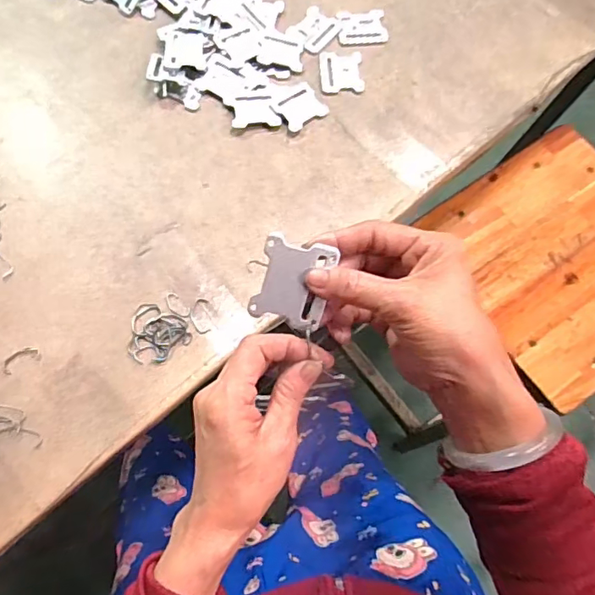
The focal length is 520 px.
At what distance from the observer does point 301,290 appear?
0.31 m

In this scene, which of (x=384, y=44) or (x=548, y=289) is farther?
(x=548, y=289)

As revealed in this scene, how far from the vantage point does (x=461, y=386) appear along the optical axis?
295mm

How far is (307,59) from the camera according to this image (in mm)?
582

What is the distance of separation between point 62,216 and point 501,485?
434 mm

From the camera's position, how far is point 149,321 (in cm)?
46.1

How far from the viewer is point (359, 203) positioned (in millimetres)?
528

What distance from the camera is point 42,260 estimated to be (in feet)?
1.54

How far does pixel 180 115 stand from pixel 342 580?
1.556ft

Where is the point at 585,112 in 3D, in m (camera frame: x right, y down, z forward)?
(0.738, -0.479, 1.543)

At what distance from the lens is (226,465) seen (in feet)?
0.92

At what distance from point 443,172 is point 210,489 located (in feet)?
1.33

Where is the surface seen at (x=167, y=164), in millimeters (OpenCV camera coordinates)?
(-137, -133, 520)

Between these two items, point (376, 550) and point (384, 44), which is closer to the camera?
point (376, 550)

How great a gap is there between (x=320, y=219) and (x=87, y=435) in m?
0.30

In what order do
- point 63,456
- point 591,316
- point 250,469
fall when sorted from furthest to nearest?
point 591,316
point 63,456
point 250,469

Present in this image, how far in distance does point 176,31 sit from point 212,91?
7.9cm

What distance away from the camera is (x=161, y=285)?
18.72 inches

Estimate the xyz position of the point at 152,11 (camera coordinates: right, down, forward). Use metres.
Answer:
(-0.167, -0.316, 0.578)

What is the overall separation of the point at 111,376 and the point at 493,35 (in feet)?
1.77

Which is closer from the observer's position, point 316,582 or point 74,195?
point 316,582

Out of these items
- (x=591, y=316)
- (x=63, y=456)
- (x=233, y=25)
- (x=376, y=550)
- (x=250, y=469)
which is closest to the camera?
(x=250, y=469)

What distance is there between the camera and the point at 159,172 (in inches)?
20.33
